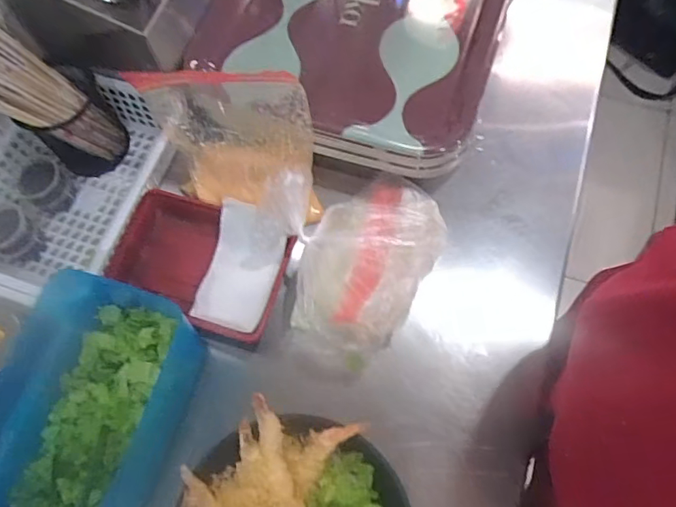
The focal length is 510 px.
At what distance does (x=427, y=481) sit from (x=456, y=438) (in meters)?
0.046

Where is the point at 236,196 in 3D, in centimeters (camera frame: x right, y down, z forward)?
(-10.5, -5.9, 53.2)

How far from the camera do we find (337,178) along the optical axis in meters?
0.603

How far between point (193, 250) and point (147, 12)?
241 mm

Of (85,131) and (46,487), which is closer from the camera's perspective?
(46,487)

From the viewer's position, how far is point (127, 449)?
0.434 metres

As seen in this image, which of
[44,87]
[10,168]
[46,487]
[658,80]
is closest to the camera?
[46,487]

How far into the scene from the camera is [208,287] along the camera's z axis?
0.509 metres

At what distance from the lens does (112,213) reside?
0.564 meters

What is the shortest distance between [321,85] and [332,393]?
1.164ft

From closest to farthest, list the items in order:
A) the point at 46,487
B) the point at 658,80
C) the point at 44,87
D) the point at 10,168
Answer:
the point at 46,487 < the point at 44,87 < the point at 10,168 < the point at 658,80

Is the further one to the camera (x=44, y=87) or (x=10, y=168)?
(x=10, y=168)

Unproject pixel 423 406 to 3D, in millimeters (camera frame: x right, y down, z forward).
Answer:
(81, 144, 481)

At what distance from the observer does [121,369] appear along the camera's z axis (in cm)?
46.9

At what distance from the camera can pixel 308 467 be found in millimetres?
408

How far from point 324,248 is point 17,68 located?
33.1 centimetres

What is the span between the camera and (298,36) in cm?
57.6

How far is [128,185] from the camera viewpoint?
1.859 ft

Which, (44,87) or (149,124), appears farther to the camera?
(149,124)

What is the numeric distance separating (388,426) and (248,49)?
42.1cm

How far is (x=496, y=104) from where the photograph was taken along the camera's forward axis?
3.466 feet

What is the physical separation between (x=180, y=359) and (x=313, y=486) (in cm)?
15.8

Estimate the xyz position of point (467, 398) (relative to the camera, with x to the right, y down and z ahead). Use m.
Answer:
(0.122, 0.136, 0.482)
